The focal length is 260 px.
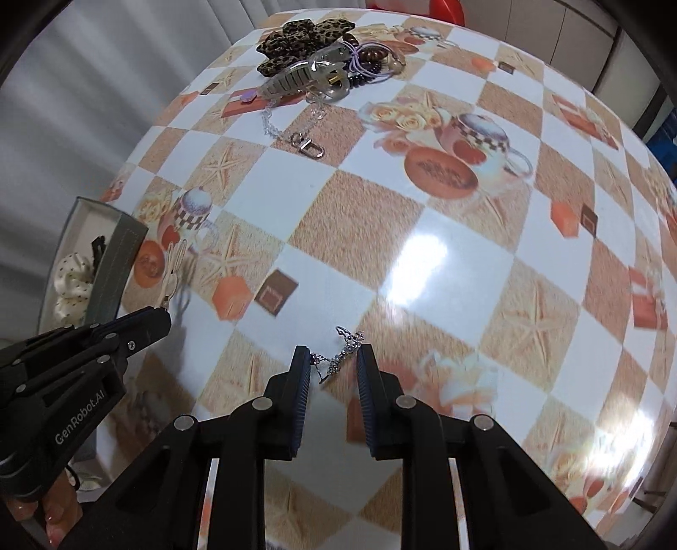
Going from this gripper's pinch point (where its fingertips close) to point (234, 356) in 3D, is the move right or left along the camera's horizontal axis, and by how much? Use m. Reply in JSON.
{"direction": "left", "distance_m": 0.063}

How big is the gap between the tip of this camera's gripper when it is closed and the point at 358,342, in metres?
0.021

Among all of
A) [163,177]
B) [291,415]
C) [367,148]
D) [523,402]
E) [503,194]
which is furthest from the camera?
[163,177]

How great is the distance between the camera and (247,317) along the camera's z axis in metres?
0.159

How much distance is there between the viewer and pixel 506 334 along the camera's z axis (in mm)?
126

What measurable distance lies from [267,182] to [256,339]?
0.113 m

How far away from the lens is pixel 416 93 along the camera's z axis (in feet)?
0.571

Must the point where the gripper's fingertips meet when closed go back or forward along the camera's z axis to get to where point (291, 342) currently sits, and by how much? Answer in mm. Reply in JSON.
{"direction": "forward", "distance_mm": 21}

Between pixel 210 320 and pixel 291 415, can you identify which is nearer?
pixel 291 415

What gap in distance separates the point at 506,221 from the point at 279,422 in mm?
169

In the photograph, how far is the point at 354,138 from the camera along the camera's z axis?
17.3cm

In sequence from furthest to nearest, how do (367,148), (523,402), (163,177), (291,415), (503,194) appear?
(163,177) > (367,148) > (503,194) > (523,402) > (291,415)

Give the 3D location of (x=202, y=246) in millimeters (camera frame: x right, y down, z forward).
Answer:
(-99, -32, 179)

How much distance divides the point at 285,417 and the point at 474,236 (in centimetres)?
14.3

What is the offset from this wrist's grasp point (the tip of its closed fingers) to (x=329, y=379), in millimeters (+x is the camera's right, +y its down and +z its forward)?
(-2, 15, 12)

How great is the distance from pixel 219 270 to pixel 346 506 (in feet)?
0.592

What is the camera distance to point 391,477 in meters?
0.121

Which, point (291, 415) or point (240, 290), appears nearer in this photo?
point (291, 415)

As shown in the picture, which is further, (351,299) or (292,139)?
(292,139)

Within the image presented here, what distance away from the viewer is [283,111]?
197 millimetres

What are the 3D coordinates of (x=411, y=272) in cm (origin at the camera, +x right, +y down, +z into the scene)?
(4.6, -1.0, 14.5)

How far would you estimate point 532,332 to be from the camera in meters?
0.122

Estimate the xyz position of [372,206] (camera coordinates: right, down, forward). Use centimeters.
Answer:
(2.6, -5.2, 15.8)

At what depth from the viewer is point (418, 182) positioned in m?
0.156

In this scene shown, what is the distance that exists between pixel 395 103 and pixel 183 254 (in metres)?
0.214

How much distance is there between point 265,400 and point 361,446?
0.085m

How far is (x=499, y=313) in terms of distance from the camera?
12.9 cm
